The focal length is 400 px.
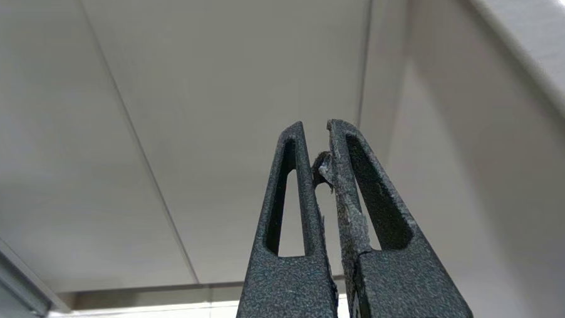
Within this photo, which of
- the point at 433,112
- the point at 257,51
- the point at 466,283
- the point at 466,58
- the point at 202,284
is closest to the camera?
the point at 466,58

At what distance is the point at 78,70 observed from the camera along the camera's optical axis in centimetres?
49.7

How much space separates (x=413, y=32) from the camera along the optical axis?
448mm

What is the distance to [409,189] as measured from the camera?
522 millimetres

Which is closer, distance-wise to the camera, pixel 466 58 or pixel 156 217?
pixel 466 58

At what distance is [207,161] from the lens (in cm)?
62.6

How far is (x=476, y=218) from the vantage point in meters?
0.339

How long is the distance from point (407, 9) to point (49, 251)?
760 mm

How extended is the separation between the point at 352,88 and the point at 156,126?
0.277 meters

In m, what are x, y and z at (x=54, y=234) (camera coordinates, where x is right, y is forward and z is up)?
(-0.415, 0.745, -0.137)

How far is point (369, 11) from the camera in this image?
0.457 m

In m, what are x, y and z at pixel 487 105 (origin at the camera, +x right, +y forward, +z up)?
(0.156, 0.301, 0.041)

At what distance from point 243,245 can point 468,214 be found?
20.55 inches

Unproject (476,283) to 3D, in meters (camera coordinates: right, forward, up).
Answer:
(0.171, 0.353, -0.110)

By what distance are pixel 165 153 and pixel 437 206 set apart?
39.0 centimetres

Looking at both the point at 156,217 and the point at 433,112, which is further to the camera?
the point at 156,217

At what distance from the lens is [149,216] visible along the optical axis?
28.41 inches

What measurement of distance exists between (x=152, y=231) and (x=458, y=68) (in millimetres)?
606

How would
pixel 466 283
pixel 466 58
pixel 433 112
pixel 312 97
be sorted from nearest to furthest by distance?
pixel 466 58
pixel 466 283
pixel 433 112
pixel 312 97

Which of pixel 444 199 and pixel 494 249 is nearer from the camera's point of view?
pixel 494 249

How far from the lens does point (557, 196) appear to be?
0.761ft

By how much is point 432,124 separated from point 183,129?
1.105 feet

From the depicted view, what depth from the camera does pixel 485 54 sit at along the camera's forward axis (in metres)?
0.294
